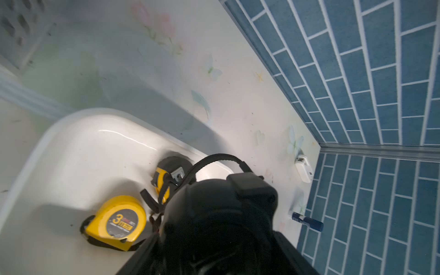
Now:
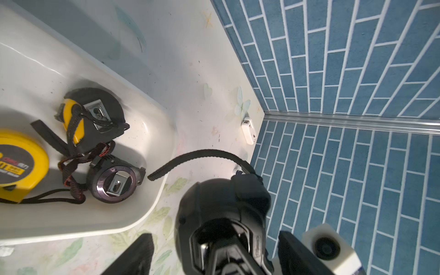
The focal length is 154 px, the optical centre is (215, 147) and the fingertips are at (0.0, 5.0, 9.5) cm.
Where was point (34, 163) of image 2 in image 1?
[138, 221]
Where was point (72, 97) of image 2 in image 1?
[164, 167]
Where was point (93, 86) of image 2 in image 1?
[175, 154]
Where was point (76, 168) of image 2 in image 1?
[161, 220]
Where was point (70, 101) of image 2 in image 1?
[162, 171]
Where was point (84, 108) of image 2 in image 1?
[171, 176]
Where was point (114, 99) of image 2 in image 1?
[189, 163]
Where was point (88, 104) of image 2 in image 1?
[174, 171]
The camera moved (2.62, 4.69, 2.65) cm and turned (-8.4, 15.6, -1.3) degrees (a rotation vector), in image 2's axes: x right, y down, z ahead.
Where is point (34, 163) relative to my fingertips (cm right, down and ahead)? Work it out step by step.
In image 1: (138, 221)
Lens distortion: small
Corrected for the turn = (138, 221) rotated by (8.4, -15.6, 1.3) degrees = (81, 204)
Parallax in x = 81 - 34 = 47 px
Pixels from centre = 81 - 215 = -134 px
Depth = (focal length · move right - pixels from centre · move ahead) / parallax = (154 · 2.62 - (-134) · 2.65) / 47 = (403.48 - (-355.1)) / 47 = 758.58 / 47 = 16.1 cm
Right of the camera = (x - centre x) · depth / focal length = (34 - 215) · 16.1 / 154 = -18.9 cm
Down from the camera = (y - centre y) · depth / focal length = (163 - 147) · 16.1 / 154 = 1.7 cm
Offset = (right, down, depth) - fingertips = (-18.9, 1.7, 16.1) - (0.0, 5.0, 9.5) = (-18.9, -3.3, 6.6) cm
Between the fingers? no
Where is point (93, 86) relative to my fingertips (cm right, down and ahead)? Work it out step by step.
In image 1: (175, 154)
Lens distortion: small, but non-square pixels can throw off triangulation
Depth ≈ 19.8 cm
Right of the camera ≈ -15.6 cm
Down from the camera ≈ -7.3 cm
Offset = (right, down, depth) - fingertips = (-15.6, -7.3, 19.8) - (0.0, 5.0, 9.5) = (-15.6, -12.3, 10.3) cm
Between the fingers? no
